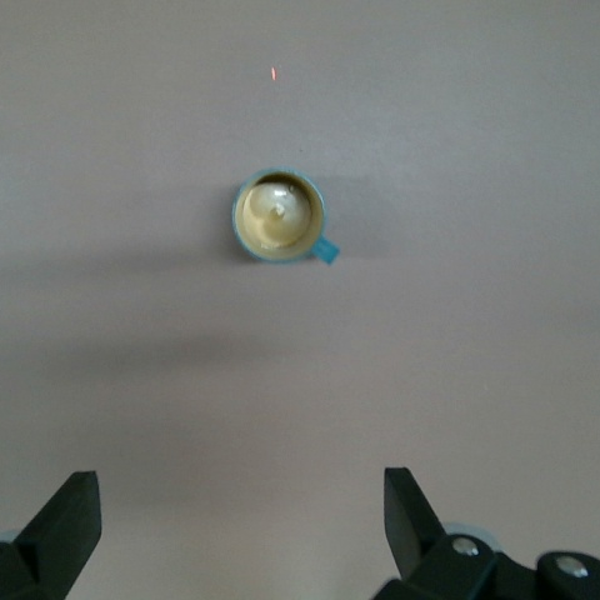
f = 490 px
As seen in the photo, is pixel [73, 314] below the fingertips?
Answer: No.
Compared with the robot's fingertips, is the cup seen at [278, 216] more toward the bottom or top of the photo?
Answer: The cup seen at [278, 216] is nearer the top of the photo than the robot's fingertips.
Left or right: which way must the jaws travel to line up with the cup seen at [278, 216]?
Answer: Hmm, right.
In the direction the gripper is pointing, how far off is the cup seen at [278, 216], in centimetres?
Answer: Roughly 36.4 cm.
